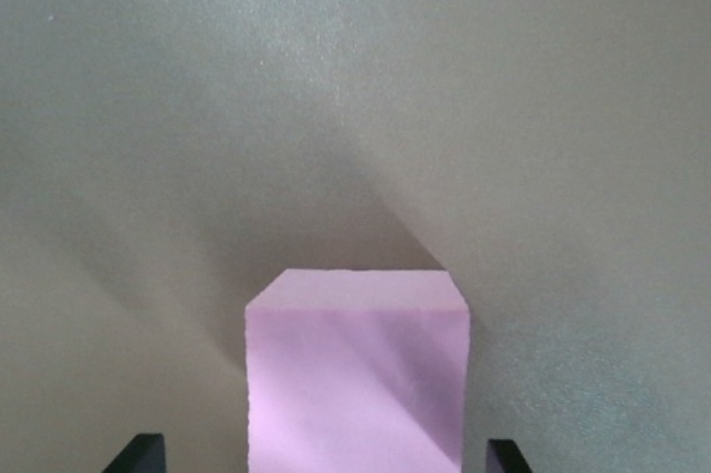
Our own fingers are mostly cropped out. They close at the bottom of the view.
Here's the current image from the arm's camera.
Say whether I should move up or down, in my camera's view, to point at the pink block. up
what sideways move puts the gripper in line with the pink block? right by 0.010 m
